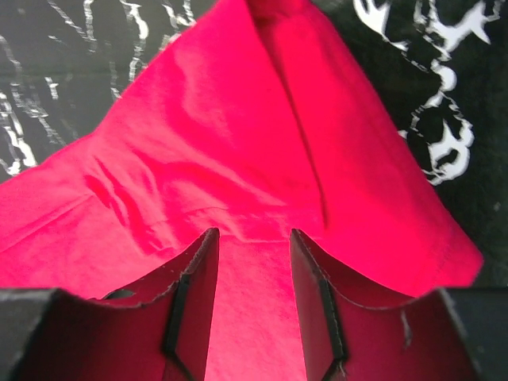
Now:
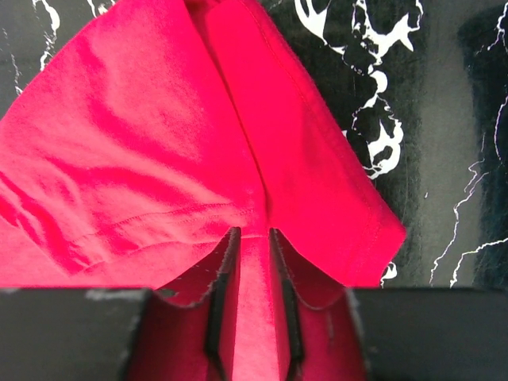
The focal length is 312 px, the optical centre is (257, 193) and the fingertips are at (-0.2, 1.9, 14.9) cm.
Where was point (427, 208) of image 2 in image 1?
[499, 220]
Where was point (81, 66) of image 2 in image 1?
[165, 74]
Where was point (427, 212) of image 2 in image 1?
[499, 225]
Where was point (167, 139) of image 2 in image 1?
[231, 141]
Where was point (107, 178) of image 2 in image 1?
[179, 172]
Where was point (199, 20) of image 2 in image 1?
[267, 33]
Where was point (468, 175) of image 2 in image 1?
out of view
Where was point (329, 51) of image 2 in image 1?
[388, 48]
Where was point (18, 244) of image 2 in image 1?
[109, 223]
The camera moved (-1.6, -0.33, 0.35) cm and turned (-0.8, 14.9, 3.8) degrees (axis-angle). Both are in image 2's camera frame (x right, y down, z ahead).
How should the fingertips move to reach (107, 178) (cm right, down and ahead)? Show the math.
Same point in image 1: (179, 172)
Lens distortion: small
Corrected for the turn = (179, 172) rotated by (0.8, -14.9, -3.8) degrees = (83, 174)
Parallax in x = 83 - 107 = -24 px
Pixels from centre = 83 - 257 = -174 px
Depth = (focal length × move right - pixels from centre × move ahead) / parallax = (312 × (-1.6) - (-174) × 0.35) / (-24) = (-499.2 - (-60.9)) / (-24) = -438.3 / (-24) = 18.3 cm
Right of the camera = (x - centre x) × depth / focal length = (107 - 257) × 18.3 / 312 = -8.8 cm
Down from the camera = (y - centre y) × depth / focal length = (178 - 193) × 18.3 / 312 = -0.9 cm
From the fingertips = (right, down, depth) - fingertips = (-8.8, -0.9, 18.3) - (-0.2, 1.9, 14.9) = (-8.6, -2.8, 3.4) cm
Between the fingers? no
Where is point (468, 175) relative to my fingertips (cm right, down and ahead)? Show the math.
Same point in image 1: out of view, so can't triangulate
Depth ≈ 15.3 cm
Right of the camera ≈ 10.5 cm
Down from the camera ≈ -0.9 cm
From the fingertips = (right, down, depth) - fingertips = (10.5, -0.9, 15.3) - (-0.2, 1.9, 14.9) = (10.7, -2.8, 0.4) cm
Between the fingers? no
